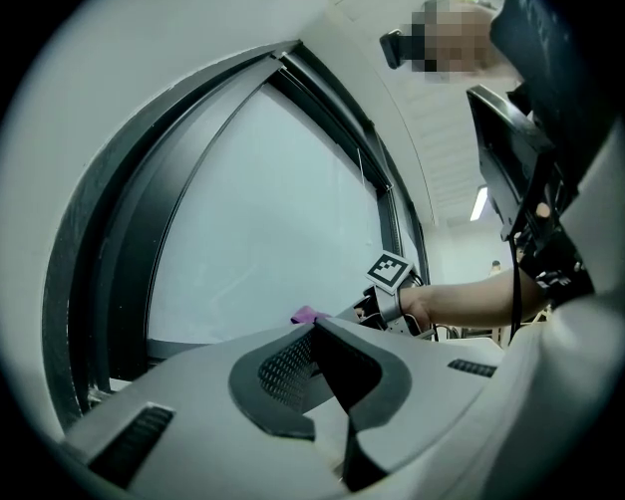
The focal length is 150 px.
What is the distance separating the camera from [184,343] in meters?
0.147

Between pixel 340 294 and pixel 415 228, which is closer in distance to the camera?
pixel 340 294

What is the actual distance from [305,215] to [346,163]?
1.428 ft

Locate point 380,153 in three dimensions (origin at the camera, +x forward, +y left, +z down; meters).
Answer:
(0.853, -0.452, -0.643)

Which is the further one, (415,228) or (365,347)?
(415,228)

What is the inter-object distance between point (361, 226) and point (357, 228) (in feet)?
0.135

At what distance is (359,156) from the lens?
620mm

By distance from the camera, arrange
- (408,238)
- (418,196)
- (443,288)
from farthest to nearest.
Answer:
1. (418,196)
2. (408,238)
3. (443,288)

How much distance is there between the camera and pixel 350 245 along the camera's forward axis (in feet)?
1.649

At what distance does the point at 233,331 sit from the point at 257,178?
29.0 cm

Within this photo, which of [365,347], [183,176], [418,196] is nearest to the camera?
[365,347]

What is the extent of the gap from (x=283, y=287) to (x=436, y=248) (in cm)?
284.0

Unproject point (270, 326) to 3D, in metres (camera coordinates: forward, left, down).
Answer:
(0.247, 0.075, 0.137)

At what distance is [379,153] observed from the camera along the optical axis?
0.856 metres

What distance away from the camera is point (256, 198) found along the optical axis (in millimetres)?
280

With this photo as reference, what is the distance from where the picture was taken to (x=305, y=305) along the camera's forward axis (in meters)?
0.315

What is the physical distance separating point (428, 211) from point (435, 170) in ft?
2.249

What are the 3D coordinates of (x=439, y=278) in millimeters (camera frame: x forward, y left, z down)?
(2005, -2058, 465)

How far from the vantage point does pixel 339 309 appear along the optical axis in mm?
396

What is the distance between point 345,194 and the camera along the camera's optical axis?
553mm

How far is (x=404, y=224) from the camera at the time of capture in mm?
1333

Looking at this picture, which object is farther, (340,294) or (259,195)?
(340,294)

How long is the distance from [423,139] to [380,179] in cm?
120.3
